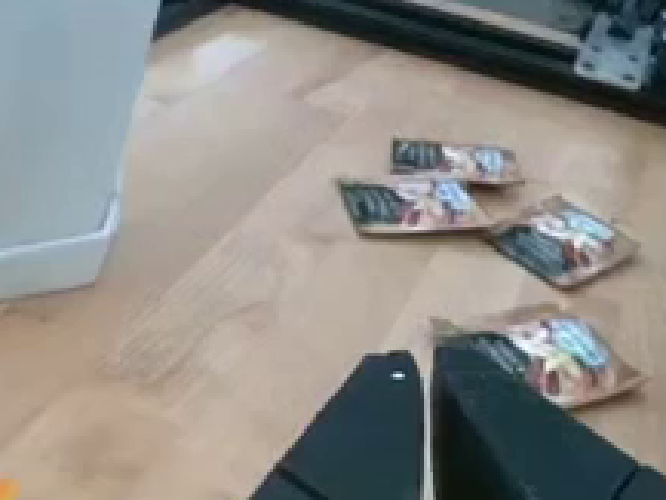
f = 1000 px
- less depth (the point at (658,314) vs the point at (41,121)): The point at (41,121).
- farther of the point at (498,127) and the point at (87,467): The point at (498,127).
- dist the point at (41,121) to the point at (658,314): 30.5 cm.
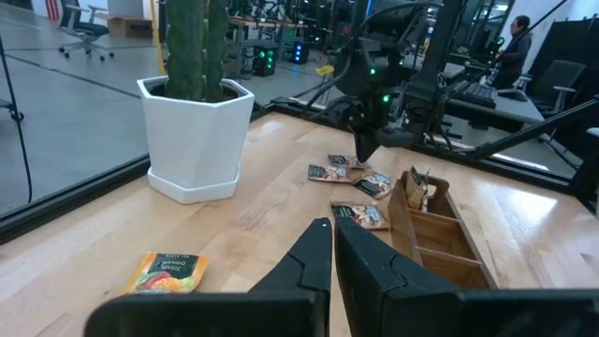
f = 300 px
- less depth (the point at (383,297) vs the point at (331,200)): The point at (383,297).
- farther of the point at (505,140) and the point at (556,33): The point at (556,33).
- dist the point at (387,285) to the point at (556,33): 441.4 cm.
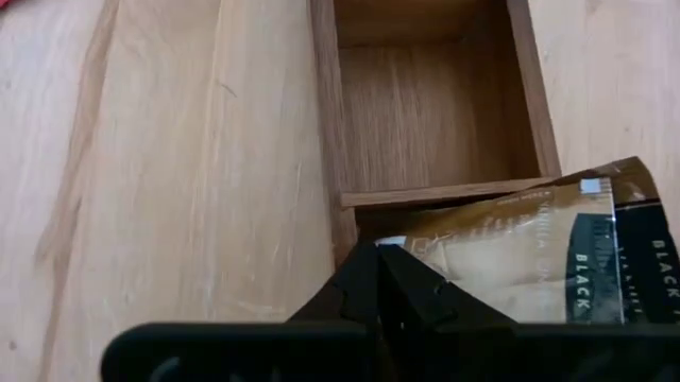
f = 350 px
- dist the point at (181,228) to the point at (66,55): 8.6 cm.
